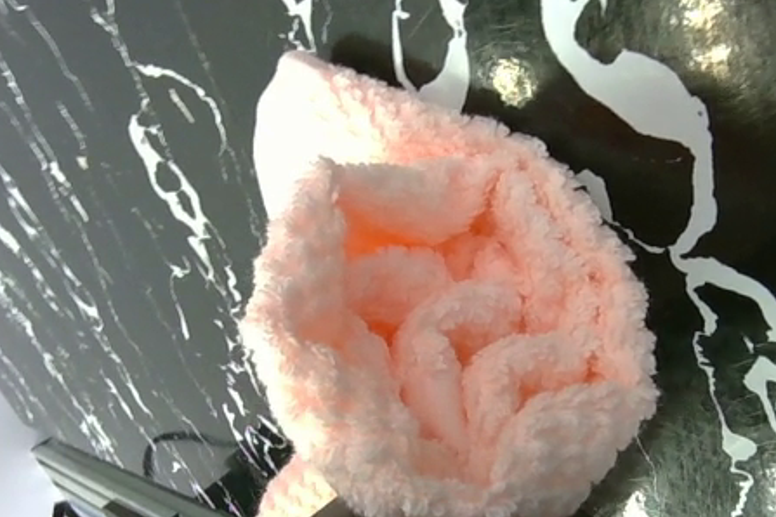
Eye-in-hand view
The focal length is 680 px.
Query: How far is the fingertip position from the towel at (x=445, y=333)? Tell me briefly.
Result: 4.3 cm from the fingertips.
